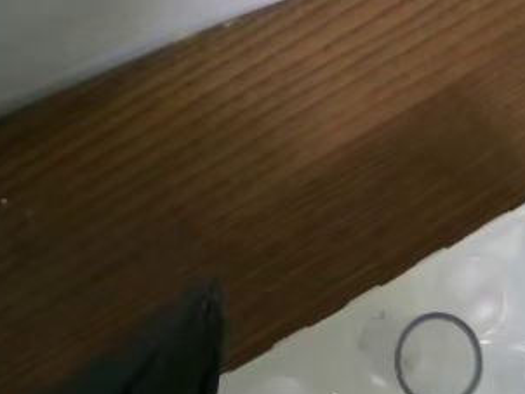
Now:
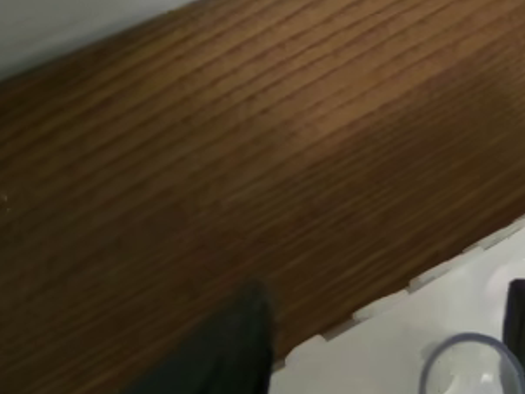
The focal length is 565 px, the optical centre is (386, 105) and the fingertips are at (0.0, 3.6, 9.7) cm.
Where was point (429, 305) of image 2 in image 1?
[398, 296]
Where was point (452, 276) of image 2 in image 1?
[416, 272]
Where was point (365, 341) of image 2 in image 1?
[344, 326]
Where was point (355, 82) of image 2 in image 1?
[350, 105]
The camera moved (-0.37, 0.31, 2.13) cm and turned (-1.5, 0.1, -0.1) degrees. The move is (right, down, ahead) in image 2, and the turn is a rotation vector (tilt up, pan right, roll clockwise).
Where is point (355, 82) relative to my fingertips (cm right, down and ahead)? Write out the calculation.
Same point in image 1: (350, 105)
Lens distortion: small
With the camera's turn undone = (350, 105) rotated by (1.5, -0.1, 0.1) degrees = (349, 90)
Disparity in y = 90 - 82 = 8 px, too small to triangulate
Depth ~ 24.2 cm
Right of the camera = (x - centre x) * depth / focal length = (355 - 386) * 24.2 / 565 = -1.3 cm
Down from the camera = (y - centre y) * depth / focal length = (82 - 105) * 24.2 / 565 = -1.0 cm
Offset = (right, down, depth) - fingertips = (-1.3, -1.0, 24.2) - (0.0, 3.6, 9.7) = (-1.3, -4.6, 14.5) cm
Is that point where the fingertips would close? no
